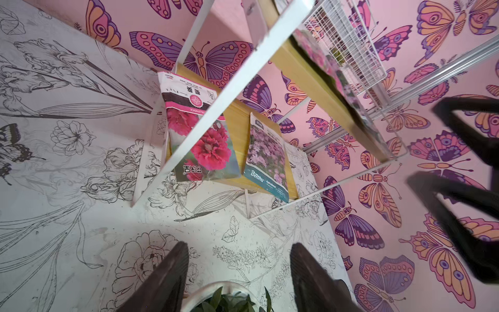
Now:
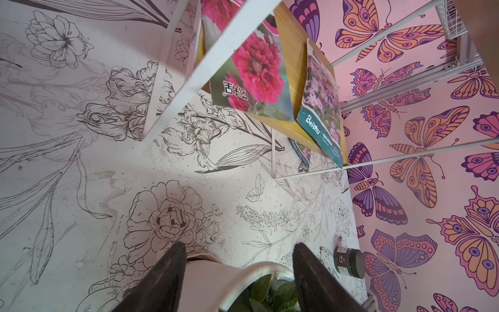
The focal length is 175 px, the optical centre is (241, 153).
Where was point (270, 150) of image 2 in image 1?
[243, 193]
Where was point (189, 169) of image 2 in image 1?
[168, 219]
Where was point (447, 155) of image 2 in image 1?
[397, 177]
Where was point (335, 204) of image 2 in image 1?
[315, 237]
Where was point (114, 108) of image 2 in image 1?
[109, 178]
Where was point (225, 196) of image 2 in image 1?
[202, 240]
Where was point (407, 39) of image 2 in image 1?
hidden
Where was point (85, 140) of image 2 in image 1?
[86, 206]
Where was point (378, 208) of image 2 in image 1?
[358, 235]
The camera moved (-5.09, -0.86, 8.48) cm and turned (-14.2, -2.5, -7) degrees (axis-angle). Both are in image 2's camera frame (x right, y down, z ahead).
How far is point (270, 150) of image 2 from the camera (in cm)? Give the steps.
Match in image 1: (243, 193)
Lens distortion: small
Without the rotation = (243, 193) rotated by (14.2, 2.5, 7) degrees = (248, 149)
Disparity in x = 248 - 270 = -22 px
Pixels from centre = 248 - 241 = 7 px
Depth = (focal length · move right - pixels from centre · move ahead) / disparity = (175 · (-5.09) - 7 · 8.48) / (-22) = (-890.75 - 59.36) / (-22) = -950.11 / (-22) = 43.2 cm
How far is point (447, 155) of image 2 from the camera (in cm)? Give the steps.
Match in image 1: (397, 177)
Lens distortion: small
Without the rotation = (397, 177) rotated by (14.2, 2.5, 7) degrees = (407, 153)
Disparity in x = 407 - 447 = -40 px
Pixels from centre = 407 - 241 = 166 px
Depth = (focal length · move right - pixels from centre · move ahead) / disparity = (175 · (-5.09) - 166 · 8.48) / (-40) = (-890.75 - 1407.68) / (-40) = -2298.43 / (-40) = 57.5 cm
